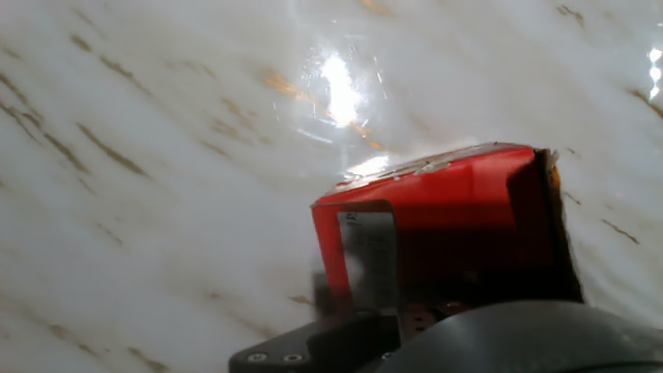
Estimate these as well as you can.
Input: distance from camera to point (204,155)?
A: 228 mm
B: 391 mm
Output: B
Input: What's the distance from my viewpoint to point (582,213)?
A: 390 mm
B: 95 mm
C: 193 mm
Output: A
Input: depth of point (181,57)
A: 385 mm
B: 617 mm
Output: A
